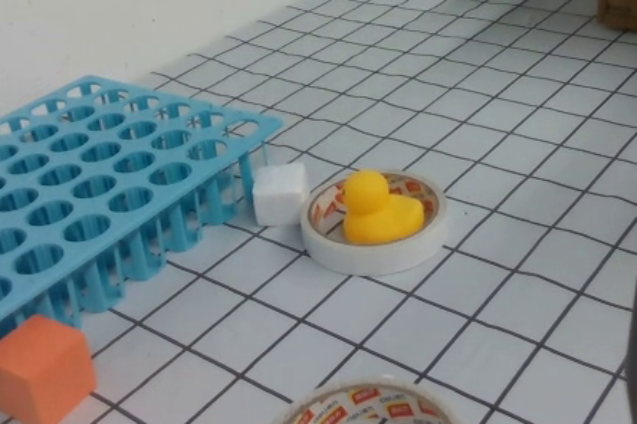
Q: Facing the camera, which way do I nudge the duck so it gets nearer the white cube located at 281,184, my right or left?
A) right
B) left
A: A
Q: Shifting the white cube located at 281,184 which way, right or left in the camera view, would widen the horizontal gap between it and the duck?
A) right
B) left
A: B
Q: Using top-left origin pixel coordinates, which of the duck or the orange cube located at 40,377 has the maximum vertical coordinate?
A) the orange cube
B) the duck
A: A
Q: Which has less clearance from the photo's bottom edge, the white cube located at 281,184 or the orange cube located at 40,377?
A) the orange cube
B) the white cube
A: A
